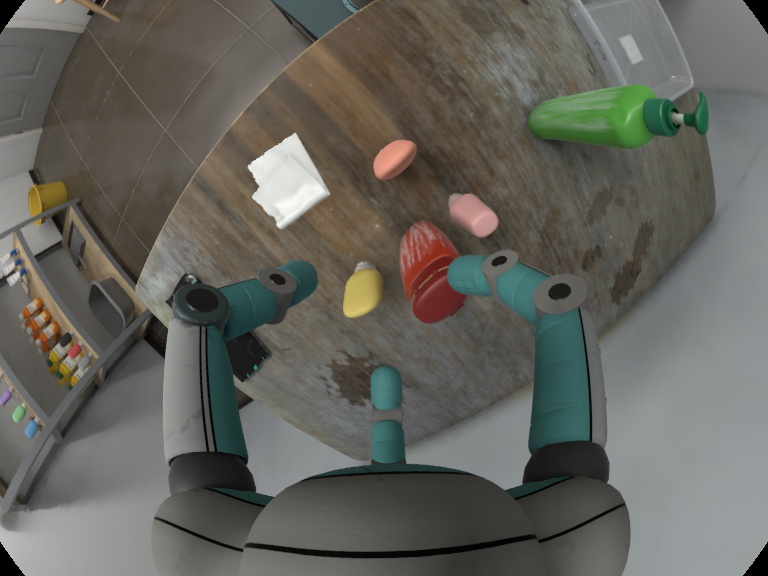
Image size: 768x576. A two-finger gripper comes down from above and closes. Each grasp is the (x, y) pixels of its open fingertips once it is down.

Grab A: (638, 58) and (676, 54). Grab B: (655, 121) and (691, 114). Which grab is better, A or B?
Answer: B

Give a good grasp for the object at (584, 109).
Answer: [[659, 88], [682, 150]]

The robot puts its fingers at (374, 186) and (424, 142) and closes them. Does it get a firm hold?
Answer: Yes

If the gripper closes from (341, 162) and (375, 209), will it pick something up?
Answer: No

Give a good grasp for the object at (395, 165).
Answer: [[380, 142], [408, 175]]

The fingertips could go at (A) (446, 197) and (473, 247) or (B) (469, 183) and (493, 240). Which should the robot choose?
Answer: B

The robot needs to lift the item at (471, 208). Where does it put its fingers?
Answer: [[469, 184], [479, 245]]

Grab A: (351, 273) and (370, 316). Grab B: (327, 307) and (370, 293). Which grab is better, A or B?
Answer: A

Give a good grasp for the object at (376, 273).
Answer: [[332, 283], [395, 307]]

